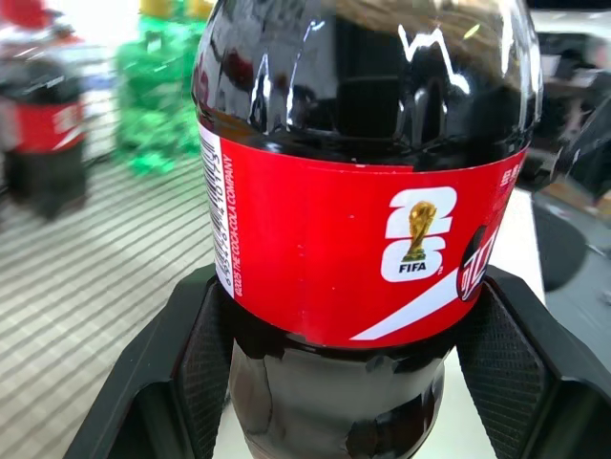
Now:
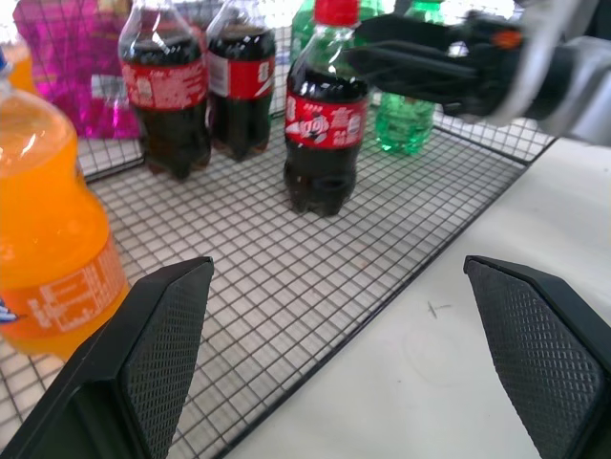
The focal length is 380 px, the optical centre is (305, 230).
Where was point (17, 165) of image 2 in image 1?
out of view
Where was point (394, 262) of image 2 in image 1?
hidden
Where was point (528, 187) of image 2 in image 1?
hidden
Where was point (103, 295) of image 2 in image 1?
out of view
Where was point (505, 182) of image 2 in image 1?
hidden
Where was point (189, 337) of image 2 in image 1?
on the gripper
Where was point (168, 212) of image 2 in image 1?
out of view
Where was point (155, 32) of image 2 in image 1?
out of view
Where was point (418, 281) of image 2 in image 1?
hidden
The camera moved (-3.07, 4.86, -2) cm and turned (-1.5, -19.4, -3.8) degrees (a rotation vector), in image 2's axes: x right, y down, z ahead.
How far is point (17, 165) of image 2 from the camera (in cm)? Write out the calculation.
In image 1: out of view, so can't triangulate
Estimated depth ≈ 14.0 cm
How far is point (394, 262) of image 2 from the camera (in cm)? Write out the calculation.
In image 1: hidden, so can't triangulate
Estimated depth ≈ 27.9 cm
